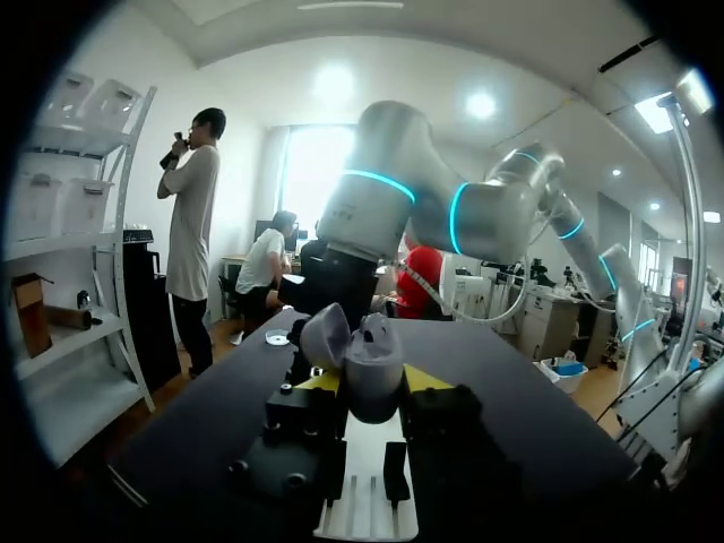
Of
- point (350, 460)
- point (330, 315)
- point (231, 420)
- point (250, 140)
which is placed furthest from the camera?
point (250, 140)

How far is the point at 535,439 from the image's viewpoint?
8.41 inches

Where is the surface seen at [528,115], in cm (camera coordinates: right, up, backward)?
(171.2, 176.9, -173.8)

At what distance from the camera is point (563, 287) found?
1.581m

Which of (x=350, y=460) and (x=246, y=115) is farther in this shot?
(x=246, y=115)

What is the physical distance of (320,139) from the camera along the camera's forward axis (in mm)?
2777

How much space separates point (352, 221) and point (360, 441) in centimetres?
25.1

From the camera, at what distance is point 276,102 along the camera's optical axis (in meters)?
2.093

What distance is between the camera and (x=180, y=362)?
1.311 metres

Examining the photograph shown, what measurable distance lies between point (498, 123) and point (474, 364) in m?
2.894

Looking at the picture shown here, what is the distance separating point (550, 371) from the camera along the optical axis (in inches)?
45.31

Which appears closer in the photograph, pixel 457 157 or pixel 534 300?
pixel 534 300

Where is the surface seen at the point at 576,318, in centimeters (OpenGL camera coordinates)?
(161.4, -32.9, -135.5)

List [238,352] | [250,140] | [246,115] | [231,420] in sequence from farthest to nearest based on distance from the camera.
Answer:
[250,140]
[246,115]
[238,352]
[231,420]

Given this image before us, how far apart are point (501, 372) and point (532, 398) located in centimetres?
10.9

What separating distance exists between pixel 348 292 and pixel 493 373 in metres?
0.369

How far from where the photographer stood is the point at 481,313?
2564 millimetres

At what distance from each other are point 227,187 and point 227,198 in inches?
5.17

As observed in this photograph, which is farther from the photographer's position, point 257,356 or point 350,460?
point 257,356

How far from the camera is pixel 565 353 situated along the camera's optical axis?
1.402 m

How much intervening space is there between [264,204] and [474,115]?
9.430 ft

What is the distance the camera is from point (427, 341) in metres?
0.592

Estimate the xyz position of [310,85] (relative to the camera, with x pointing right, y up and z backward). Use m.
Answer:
(-0.657, 2.018, -1.842)
